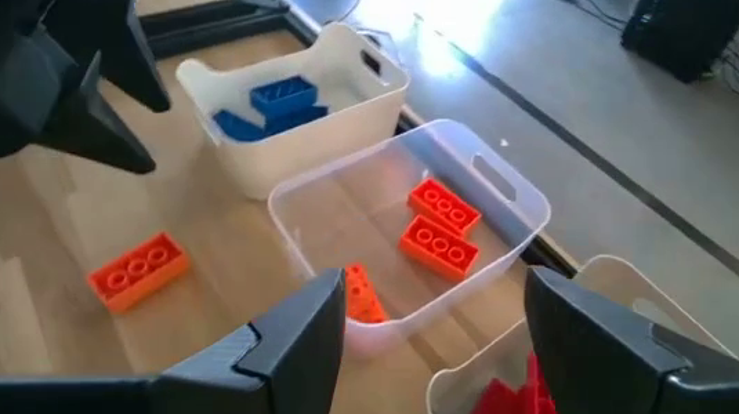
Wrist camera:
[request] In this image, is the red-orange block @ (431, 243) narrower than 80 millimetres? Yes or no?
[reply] yes
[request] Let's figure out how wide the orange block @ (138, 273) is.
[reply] 39 millimetres
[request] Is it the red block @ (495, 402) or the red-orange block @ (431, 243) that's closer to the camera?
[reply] the red block
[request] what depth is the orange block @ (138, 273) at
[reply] 345 millimetres
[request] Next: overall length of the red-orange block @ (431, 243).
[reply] 65 millimetres
